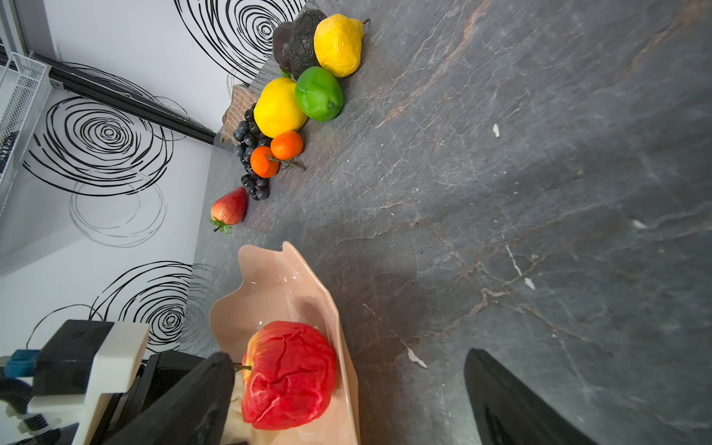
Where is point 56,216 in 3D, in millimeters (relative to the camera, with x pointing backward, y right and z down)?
(-588, -692, -11)

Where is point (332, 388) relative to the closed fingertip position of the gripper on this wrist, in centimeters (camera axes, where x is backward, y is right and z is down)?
(-9.0, -1.0, 6.6)

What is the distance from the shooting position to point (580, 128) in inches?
5.08

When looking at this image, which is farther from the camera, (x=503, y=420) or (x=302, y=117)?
(x=302, y=117)

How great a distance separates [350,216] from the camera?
0.248 metres

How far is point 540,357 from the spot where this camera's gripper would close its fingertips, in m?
0.102

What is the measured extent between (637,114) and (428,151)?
0.350 feet

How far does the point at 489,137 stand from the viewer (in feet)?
0.533

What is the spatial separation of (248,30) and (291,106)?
0.373 m

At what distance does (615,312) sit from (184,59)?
845 mm

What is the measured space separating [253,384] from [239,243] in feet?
1.077

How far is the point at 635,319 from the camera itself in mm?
104

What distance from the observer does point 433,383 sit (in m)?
0.159

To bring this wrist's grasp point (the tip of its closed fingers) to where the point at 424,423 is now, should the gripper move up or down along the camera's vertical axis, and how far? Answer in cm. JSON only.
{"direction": "down", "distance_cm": 7.0}

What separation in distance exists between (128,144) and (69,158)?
12.8 centimetres

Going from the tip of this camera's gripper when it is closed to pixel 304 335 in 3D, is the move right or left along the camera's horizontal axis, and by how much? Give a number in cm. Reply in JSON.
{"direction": "left", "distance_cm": 3.2}

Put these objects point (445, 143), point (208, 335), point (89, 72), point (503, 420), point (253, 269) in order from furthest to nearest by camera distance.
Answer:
point (89, 72), point (208, 335), point (253, 269), point (445, 143), point (503, 420)

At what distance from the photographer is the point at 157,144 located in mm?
757

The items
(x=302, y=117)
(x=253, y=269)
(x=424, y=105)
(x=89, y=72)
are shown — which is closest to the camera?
(x=424, y=105)

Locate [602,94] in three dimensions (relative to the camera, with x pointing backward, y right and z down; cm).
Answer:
(-12.5, 12.9, -6.0)

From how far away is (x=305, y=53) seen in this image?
0.300m

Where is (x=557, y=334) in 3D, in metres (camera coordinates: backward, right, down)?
(-0.121, 0.102, 0.052)

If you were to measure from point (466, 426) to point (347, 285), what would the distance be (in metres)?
0.126

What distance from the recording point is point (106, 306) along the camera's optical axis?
61.3cm

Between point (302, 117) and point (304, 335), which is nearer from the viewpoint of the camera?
point (304, 335)

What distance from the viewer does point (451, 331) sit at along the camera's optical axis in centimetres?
15.6

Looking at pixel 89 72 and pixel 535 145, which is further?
pixel 89 72
